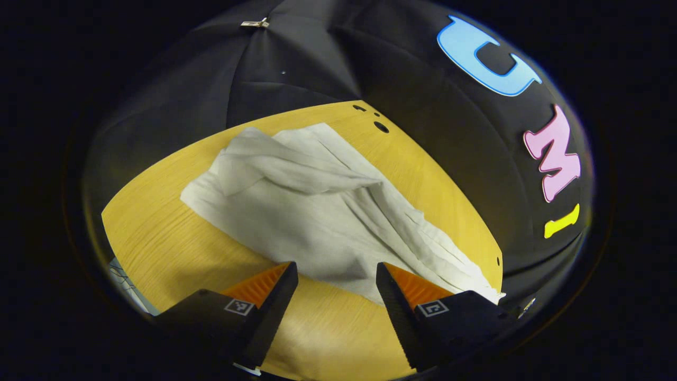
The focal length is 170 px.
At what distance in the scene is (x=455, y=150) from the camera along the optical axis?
19.70 inches

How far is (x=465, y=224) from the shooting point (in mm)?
423

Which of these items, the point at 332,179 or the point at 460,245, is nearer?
the point at 332,179

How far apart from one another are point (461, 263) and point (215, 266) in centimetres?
42.6

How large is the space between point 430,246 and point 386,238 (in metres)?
0.112

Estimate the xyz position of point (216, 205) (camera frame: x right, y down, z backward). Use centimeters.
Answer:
(-11.6, 1.3, -13.1)

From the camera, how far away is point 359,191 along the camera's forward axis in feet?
0.752

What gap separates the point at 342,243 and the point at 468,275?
335 millimetres

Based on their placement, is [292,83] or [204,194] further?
[292,83]

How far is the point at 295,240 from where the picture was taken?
155 mm

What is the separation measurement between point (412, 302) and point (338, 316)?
96 millimetres

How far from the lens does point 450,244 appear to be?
282 millimetres

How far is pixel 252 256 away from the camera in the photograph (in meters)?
0.128

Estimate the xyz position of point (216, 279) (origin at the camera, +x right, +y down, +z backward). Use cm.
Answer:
(-10.3, 8.2, -9.8)

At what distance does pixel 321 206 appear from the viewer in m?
0.192

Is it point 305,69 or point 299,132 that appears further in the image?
point 305,69

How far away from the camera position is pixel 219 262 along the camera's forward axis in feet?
0.355
